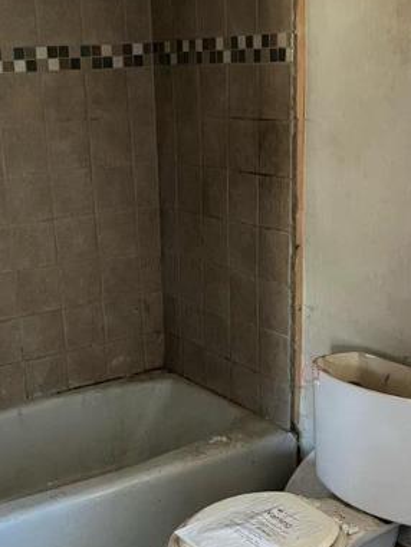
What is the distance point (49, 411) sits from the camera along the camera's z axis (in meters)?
3.09

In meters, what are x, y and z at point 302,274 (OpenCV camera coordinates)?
(0.29, 0.01, 2.65)

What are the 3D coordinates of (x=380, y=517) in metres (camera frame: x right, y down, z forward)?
(0.44, 0.62, 2.19)

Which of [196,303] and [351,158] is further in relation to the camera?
[196,303]

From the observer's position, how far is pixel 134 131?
10.3 ft

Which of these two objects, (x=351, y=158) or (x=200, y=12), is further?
(x=200, y=12)

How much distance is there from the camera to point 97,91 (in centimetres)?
305

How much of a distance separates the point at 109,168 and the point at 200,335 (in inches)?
27.0

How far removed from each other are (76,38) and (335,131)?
104cm

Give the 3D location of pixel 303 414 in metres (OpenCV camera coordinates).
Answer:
(0.31, 0.45, 2.73)

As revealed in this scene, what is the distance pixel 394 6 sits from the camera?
87.0 inches

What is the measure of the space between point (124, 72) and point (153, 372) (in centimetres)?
113

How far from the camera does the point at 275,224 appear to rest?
2.69 m

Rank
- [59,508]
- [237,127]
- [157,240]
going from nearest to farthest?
[59,508] < [237,127] < [157,240]

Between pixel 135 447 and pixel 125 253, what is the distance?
73 cm

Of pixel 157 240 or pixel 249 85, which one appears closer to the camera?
pixel 249 85

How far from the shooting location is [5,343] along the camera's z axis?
3.02m

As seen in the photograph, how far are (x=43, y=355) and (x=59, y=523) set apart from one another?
0.89 m

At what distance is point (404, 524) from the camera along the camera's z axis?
86.0 inches

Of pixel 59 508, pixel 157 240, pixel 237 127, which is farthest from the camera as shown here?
pixel 157 240

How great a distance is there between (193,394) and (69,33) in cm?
134

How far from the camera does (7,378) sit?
3046 mm

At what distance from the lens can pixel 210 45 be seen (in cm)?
283
